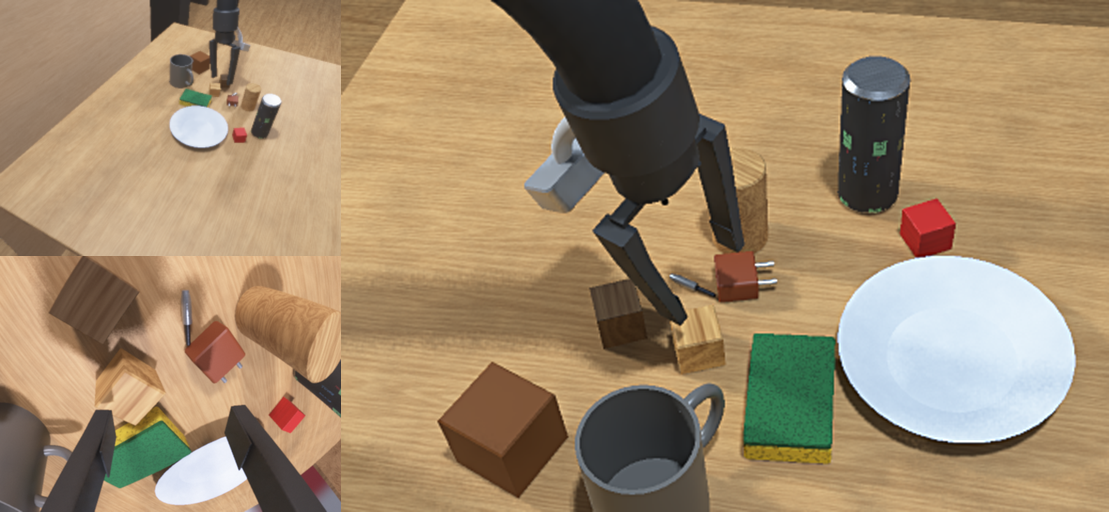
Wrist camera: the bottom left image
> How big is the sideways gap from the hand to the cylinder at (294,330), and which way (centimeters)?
Maybe 7.2 centimeters to the right.
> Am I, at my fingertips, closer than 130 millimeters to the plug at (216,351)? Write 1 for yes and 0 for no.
1
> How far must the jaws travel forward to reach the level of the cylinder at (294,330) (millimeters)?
14 millimeters in the pointing direction.
